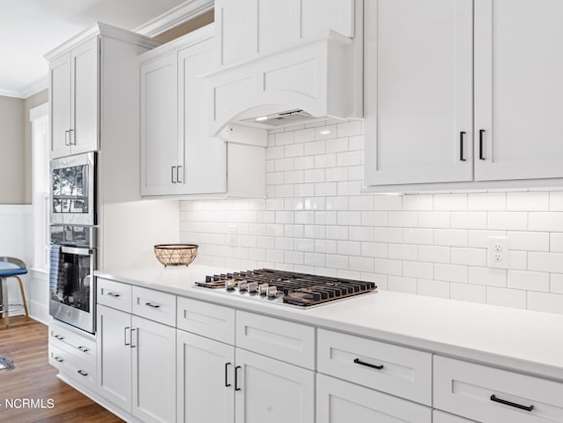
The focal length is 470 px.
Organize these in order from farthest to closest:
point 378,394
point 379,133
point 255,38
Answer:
point 255,38 → point 379,133 → point 378,394

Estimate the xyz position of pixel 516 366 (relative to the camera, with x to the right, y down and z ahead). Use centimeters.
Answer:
(64, 42, 130)

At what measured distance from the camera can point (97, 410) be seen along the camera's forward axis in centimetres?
308

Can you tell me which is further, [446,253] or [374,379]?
[446,253]

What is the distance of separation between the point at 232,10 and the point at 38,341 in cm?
383

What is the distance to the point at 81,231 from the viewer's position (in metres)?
3.21

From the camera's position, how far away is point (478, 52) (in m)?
1.67

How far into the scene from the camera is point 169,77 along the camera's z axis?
120 inches

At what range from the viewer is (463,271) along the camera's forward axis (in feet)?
6.78

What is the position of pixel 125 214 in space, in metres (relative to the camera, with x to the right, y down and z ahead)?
(-1.05, 0.02, 3.19)

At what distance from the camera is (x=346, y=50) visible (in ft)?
6.69

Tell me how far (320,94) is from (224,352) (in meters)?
1.25

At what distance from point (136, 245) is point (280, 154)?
1215 mm

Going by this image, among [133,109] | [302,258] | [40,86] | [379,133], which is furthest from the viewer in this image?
[40,86]

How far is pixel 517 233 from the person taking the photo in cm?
191

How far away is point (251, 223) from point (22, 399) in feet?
6.61

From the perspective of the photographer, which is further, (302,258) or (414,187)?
(302,258)

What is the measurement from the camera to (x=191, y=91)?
9.49ft

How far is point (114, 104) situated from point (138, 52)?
0.42m

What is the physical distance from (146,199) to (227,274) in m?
1.00

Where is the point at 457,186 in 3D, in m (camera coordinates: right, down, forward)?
(0.64, -0.09, 1.73)

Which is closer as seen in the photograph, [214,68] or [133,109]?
[214,68]

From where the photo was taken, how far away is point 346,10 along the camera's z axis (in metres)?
2.01
